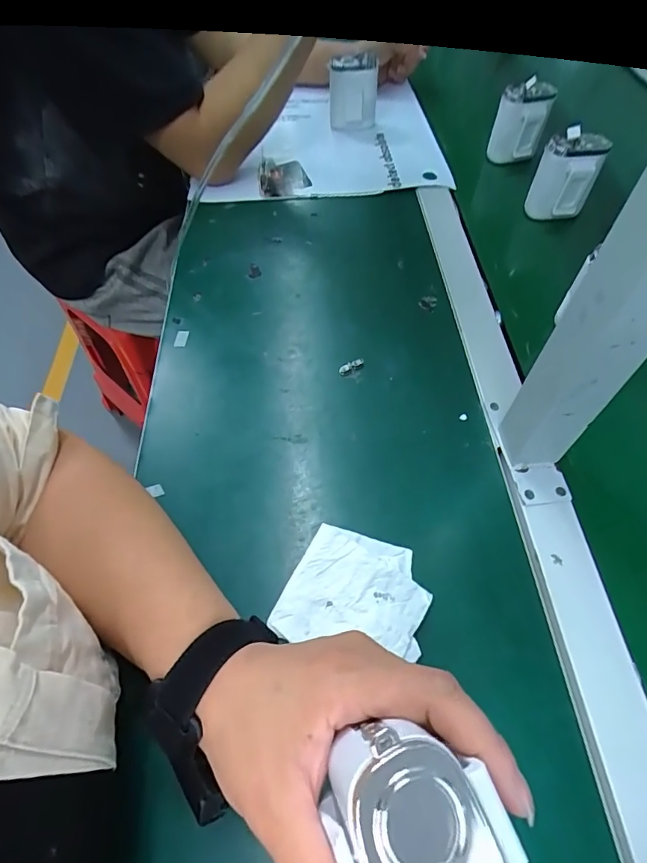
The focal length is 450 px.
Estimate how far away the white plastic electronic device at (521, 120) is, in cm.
57.1
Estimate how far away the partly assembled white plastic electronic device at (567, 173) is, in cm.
51.4
